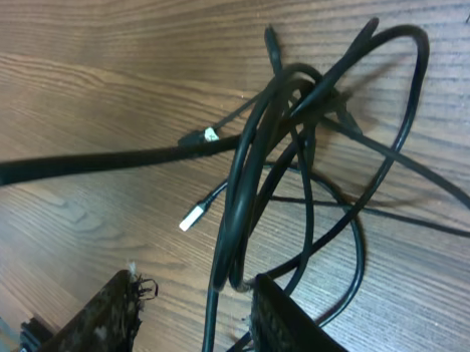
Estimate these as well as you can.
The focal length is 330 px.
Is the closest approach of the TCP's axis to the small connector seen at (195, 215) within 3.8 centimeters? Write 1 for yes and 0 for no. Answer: 0
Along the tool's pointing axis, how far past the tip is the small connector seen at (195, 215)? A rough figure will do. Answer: Approximately 17 centimeters.
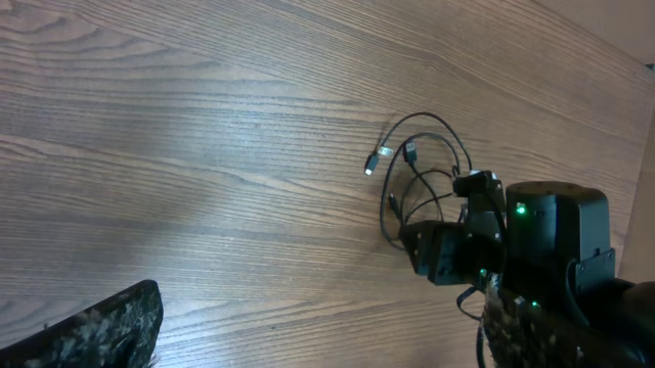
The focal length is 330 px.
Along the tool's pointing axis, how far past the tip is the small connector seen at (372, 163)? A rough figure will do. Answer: Approximately 37 centimeters.
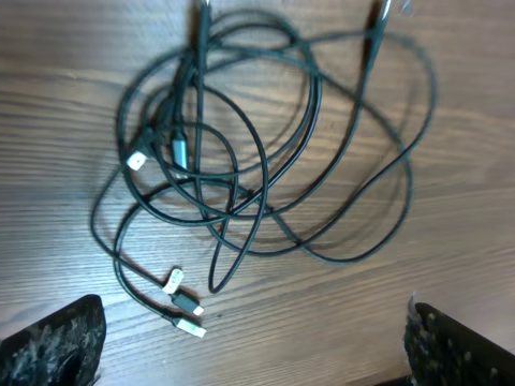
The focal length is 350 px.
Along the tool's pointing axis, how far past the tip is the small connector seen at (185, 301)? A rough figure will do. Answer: Approximately 15 centimeters.
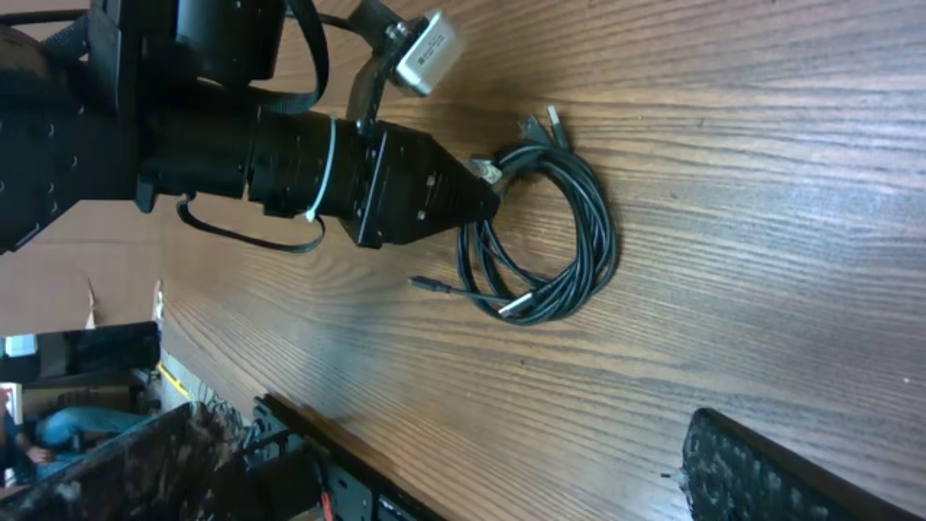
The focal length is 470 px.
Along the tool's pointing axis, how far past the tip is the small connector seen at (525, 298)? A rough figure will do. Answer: Approximately 23 centimeters.
